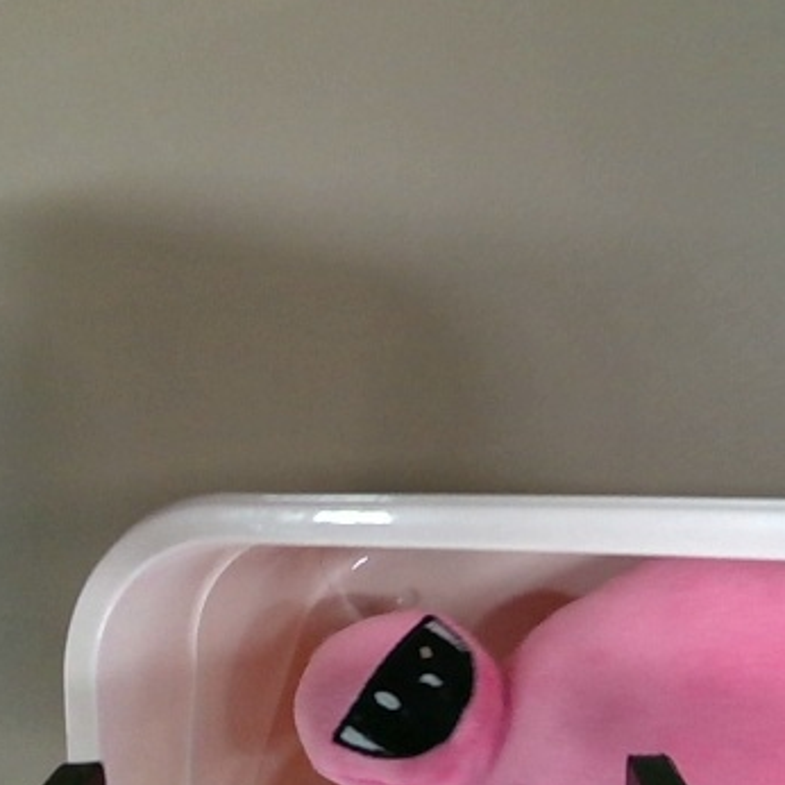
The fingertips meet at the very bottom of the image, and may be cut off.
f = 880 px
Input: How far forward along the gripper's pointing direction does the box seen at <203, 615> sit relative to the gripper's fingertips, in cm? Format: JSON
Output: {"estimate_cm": 14.3}
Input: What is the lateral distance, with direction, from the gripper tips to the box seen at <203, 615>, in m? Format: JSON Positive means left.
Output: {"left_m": 0.066}
